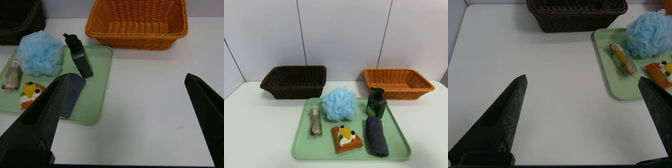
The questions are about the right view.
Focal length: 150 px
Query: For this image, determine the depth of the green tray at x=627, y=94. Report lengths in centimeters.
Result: about 40.8 cm
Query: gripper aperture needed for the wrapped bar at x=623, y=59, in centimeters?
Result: about 4.3 cm
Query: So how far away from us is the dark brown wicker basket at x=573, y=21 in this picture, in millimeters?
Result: about 456 mm
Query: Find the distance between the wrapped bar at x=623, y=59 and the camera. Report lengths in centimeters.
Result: about 42.8 cm
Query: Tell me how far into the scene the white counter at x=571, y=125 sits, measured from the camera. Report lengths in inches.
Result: about 13.9 in
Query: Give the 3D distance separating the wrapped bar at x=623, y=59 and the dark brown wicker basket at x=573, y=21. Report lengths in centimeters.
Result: about 18.7 cm
